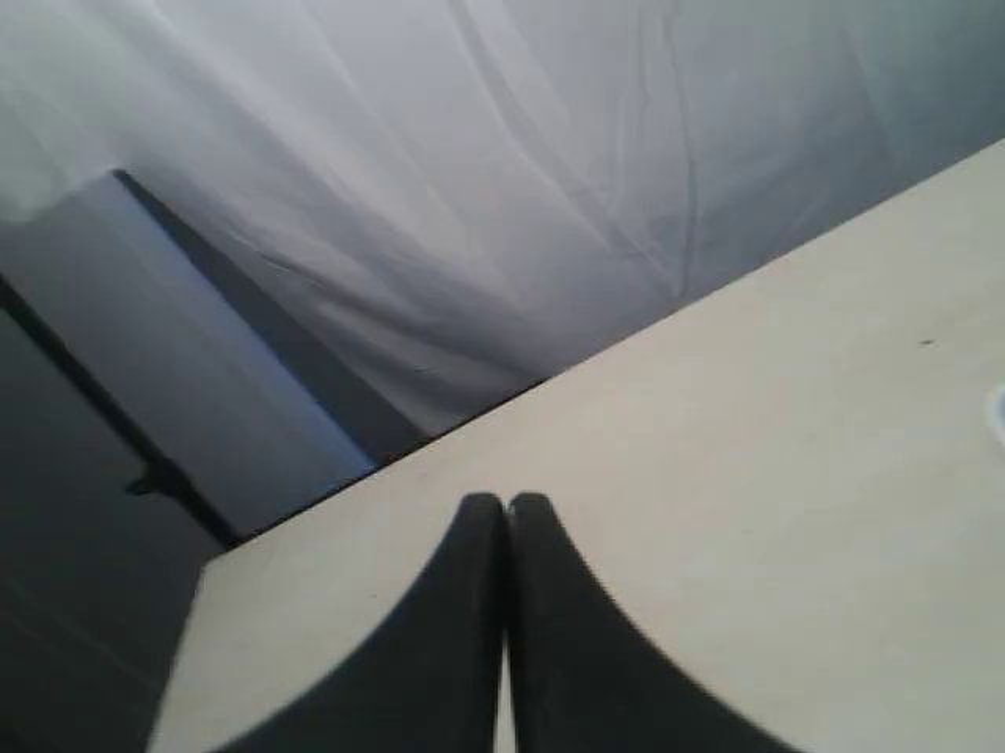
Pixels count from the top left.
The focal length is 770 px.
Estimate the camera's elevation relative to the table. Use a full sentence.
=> The camera is 35.2 centimetres above the table.
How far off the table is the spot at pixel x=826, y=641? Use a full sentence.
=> The spot at pixel x=826, y=641 is 0.0 centimetres above the table.
